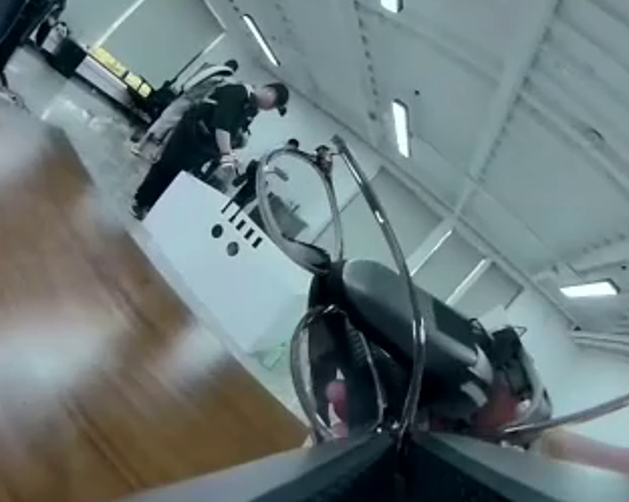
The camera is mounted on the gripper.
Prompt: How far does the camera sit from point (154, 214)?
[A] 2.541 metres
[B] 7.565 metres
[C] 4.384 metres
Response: [A]

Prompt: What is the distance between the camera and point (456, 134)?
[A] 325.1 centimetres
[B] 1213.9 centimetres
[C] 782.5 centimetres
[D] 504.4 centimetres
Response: [A]

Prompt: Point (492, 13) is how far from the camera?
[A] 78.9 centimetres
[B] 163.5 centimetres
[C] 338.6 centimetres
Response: [B]

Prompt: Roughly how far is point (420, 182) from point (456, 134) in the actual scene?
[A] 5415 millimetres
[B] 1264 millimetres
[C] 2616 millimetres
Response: [B]

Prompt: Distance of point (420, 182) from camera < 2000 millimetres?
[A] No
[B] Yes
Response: [A]

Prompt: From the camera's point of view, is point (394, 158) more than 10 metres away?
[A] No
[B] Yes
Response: [A]

